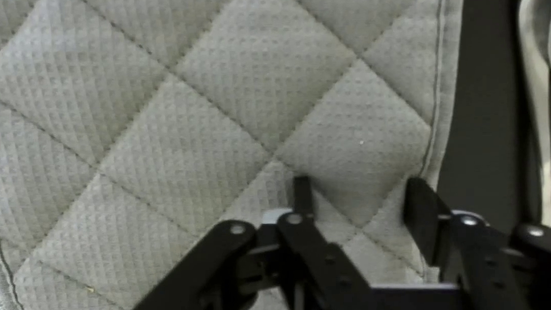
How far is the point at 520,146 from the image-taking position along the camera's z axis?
164 mm

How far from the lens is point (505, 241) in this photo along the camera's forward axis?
0.385 ft

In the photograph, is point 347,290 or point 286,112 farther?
point 286,112

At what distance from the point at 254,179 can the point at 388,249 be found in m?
0.070

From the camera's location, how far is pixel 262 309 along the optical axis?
18.2 centimetres

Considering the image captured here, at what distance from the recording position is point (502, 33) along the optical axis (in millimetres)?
153

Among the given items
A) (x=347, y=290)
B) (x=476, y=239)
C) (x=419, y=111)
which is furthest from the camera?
(x=419, y=111)

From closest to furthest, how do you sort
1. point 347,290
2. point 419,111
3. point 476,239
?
point 347,290 → point 476,239 → point 419,111

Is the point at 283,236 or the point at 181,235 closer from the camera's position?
the point at 283,236

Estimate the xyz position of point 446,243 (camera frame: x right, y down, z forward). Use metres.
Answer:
(0.060, 0.031, 0.128)

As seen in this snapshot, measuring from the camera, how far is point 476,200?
0.172m

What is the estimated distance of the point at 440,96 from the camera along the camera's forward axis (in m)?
0.150

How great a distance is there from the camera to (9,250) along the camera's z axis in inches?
6.83

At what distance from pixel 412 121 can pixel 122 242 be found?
136 mm

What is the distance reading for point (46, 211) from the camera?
0.166 metres

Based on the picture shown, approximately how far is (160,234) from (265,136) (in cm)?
6.6

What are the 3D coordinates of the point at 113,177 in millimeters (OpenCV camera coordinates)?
(-69, 10, 161)

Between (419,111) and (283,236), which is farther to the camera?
(419,111)

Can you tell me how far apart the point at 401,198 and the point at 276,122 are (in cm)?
6.5

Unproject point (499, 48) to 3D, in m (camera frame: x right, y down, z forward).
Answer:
(0.094, -0.045, 0.154)

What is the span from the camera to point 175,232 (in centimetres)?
16.9

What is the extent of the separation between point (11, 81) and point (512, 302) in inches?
7.04

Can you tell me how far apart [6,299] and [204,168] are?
120mm
